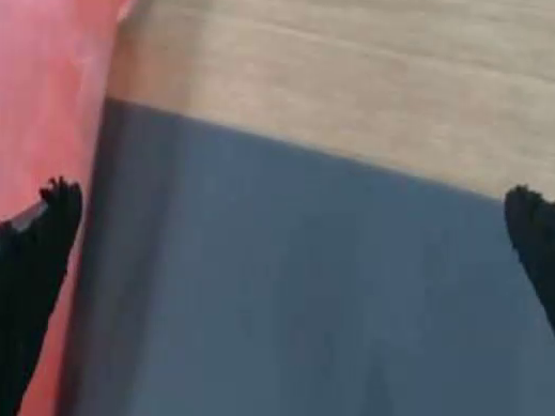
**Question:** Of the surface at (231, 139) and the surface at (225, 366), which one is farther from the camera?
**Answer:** I think the surface at (231, 139).

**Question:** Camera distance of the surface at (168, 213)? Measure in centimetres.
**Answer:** Its depth is about 21.2 cm.

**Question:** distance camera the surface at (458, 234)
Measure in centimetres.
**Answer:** 19.5 cm, roughly.

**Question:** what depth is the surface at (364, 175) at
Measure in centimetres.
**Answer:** I'd say 20.7 cm.

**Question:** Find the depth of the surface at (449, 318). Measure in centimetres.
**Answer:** Estimated at 18.5 cm.

